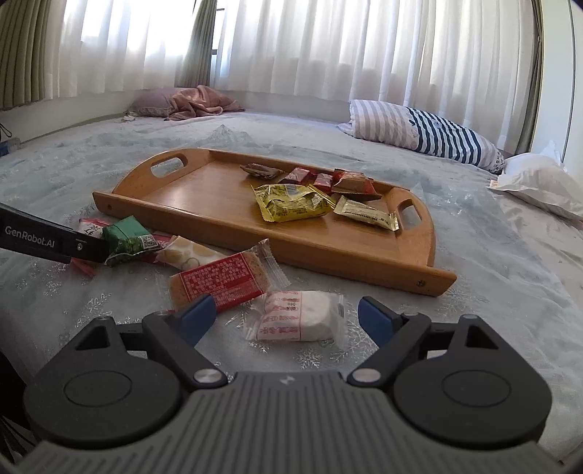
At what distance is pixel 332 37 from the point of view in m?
1.373

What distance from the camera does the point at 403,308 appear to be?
19.2 centimetres

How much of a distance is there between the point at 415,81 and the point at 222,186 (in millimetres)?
1591

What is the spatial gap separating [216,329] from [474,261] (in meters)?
0.287

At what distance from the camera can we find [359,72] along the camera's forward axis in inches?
56.49

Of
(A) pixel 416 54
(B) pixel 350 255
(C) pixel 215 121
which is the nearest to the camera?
(B) pixel 350 255

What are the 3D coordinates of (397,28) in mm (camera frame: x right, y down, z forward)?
(669, -1269, 1242)

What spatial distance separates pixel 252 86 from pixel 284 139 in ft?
3.672

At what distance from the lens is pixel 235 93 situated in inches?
65.94

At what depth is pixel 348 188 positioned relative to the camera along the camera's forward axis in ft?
1.125

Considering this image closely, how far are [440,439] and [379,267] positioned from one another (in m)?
0.179

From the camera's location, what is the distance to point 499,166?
1.098 meters

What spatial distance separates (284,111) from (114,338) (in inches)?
71.06

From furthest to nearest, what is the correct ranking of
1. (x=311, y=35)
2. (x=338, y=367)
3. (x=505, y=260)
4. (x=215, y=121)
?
1. (x=311, y=35)
2. (x=215, y=121)
3. (x=505, y=260)
4. (x=338, y=367)

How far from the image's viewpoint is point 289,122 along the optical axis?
1238mm

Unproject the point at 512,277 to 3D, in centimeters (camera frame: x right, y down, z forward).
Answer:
(27.9, 5.6, 25.5)

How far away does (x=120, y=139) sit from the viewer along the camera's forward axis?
0.558 metres

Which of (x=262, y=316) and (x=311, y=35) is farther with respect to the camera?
(x=311, y=35)

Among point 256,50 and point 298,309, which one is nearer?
point 298,309

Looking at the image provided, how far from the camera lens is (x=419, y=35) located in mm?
1206

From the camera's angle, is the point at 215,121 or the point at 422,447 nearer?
the point at 422,447

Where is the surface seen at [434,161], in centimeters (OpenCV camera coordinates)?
(59.8, -29.4, 98.6)

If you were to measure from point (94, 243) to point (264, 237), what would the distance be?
134 millimetres
